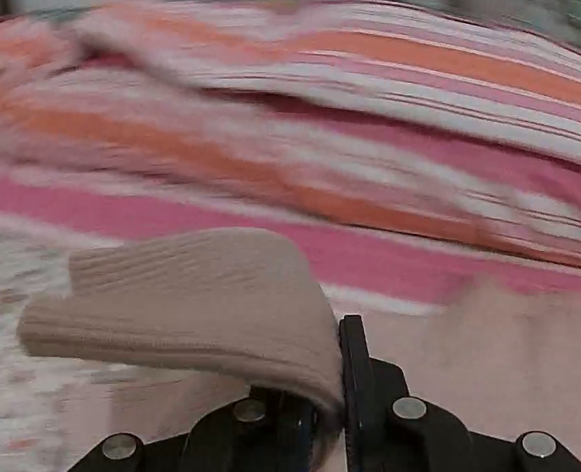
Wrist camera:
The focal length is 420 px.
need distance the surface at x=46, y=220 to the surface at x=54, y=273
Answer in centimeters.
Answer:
approx. 8.3 centimeters
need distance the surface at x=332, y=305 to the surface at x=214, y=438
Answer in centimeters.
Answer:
approx. 26.5 centimeters
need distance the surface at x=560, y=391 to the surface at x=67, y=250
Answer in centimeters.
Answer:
approx. 44.0 centimeters
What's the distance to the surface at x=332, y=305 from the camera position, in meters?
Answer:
approx. 0.334 meters
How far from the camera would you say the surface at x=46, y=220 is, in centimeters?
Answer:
approx. 39.3 centimeters
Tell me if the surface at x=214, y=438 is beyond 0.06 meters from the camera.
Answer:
yes
